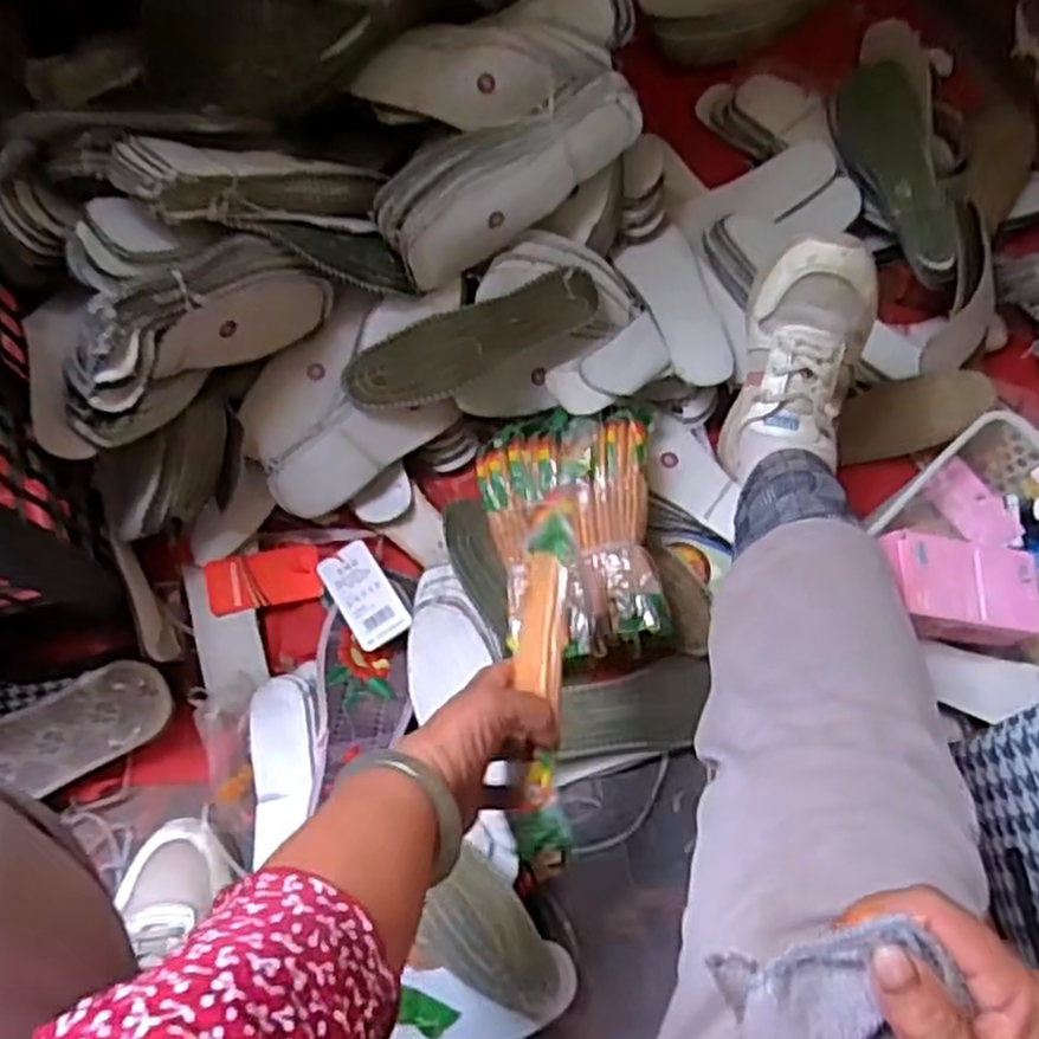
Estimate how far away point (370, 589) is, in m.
0.729
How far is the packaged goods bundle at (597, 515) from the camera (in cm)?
70.3
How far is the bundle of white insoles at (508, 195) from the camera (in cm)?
74.6
